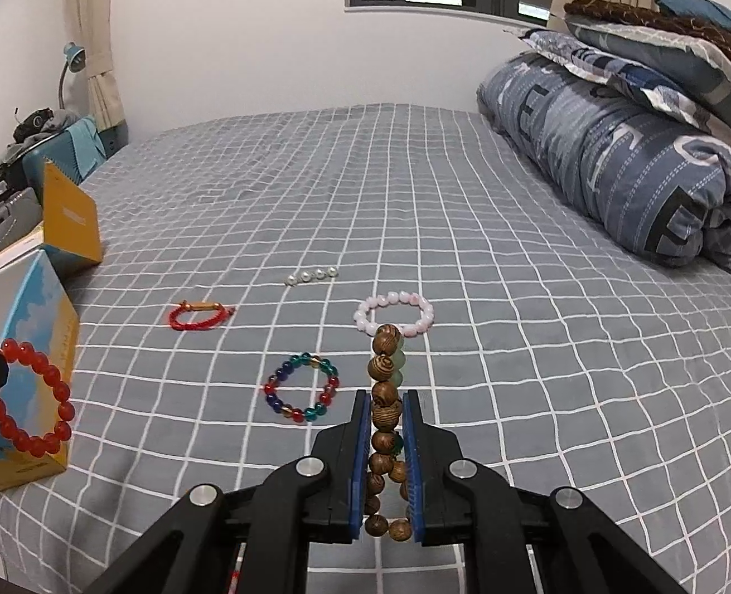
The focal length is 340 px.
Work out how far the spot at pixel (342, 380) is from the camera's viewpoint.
roughly 0.283 m
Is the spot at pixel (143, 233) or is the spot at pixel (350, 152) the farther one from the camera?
the spot at pixel (350, 152)
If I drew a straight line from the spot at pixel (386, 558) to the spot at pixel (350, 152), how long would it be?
roughly 0.845 m
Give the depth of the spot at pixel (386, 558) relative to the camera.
roughly 0.167 m
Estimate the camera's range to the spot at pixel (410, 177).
roughly 0.697 m
